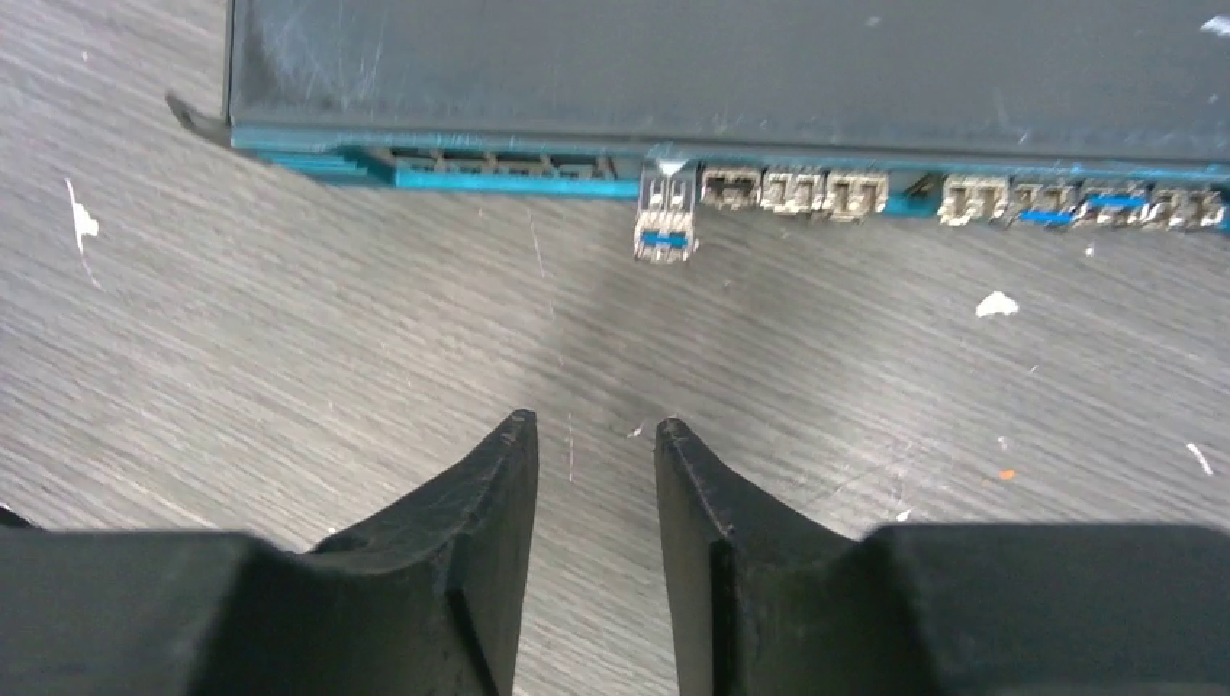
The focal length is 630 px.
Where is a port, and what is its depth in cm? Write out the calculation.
Position in the image: (975, 195)
Edges: (942, 200), (1008, 200)
Apparent size = 1008 − 942 = 66 px
Physical size ≈ 1.4 cm
Depth = focal length × physical size ÷ apparent size = 630 × 1.4 ÷ 66 = 13.4 cm
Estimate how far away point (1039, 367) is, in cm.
16.8
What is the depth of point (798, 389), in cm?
17.6
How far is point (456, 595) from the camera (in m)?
0.07
